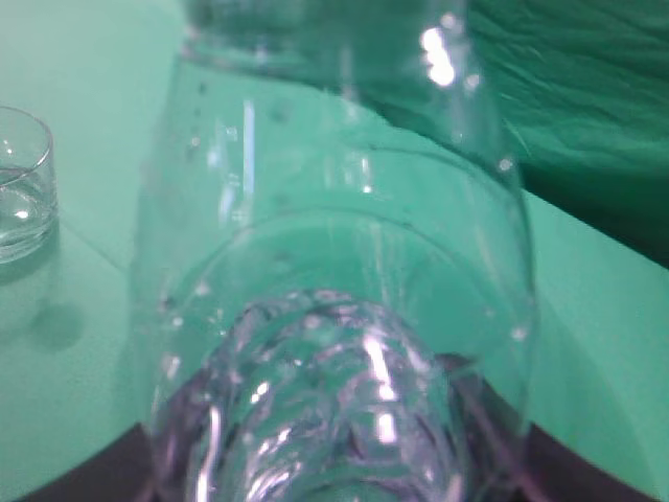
1. Give the depth of the spot at (x=592, y=82) relative to the camera. [cm] Round it. Format: JSON
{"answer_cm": 50}
2. Give the depth of the spot at (x=523, y=479) relative to the camera. [cm] Round it. Format: JSON
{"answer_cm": 7}
3. Give the depth of the spot at (x=18, y=39) relative to the camera. [cm] Round it. Format: JSON
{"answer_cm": 55}
4. Give the depth of the spot at (x=86, y=49) relative to the camera. [cm] Round it. Format: JSON
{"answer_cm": 57}
5. Give the depth of the spot at (x=23, y=206) relative to the camera. [cm] Round it. Format: JSON
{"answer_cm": 35}
6. Give the depth of the spot at (x=30, y=331) relative to the camera. [cm] Round it. Format: JSON
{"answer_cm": 33}
